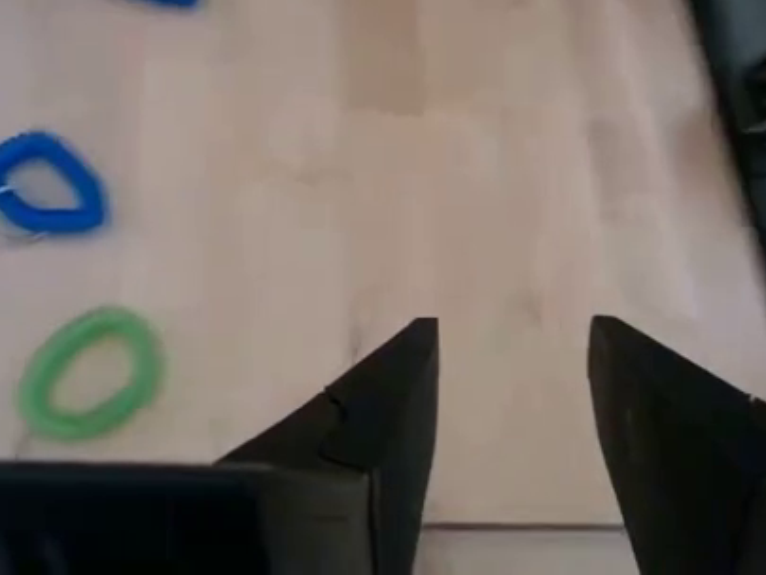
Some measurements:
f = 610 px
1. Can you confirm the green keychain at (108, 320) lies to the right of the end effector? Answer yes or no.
no
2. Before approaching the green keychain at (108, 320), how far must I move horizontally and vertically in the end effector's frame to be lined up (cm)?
Move 14.8 centimeters left and 6.0 centimeters down.
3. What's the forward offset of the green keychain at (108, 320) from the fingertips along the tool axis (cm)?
12.7 centimeters or so.
